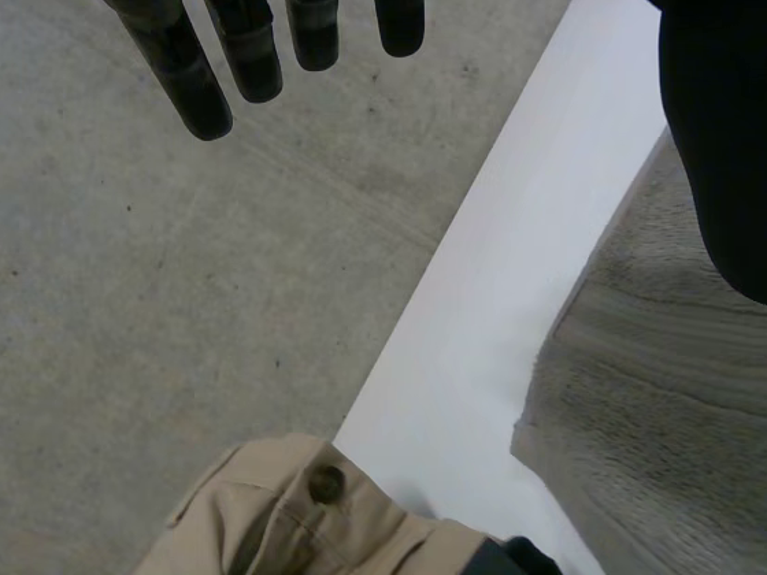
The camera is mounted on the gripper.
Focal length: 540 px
> How far is the button from me, looking through this camera? Roughly is fine.
11 in
> How about the button, does it exceed 0.3 in across?
Yes
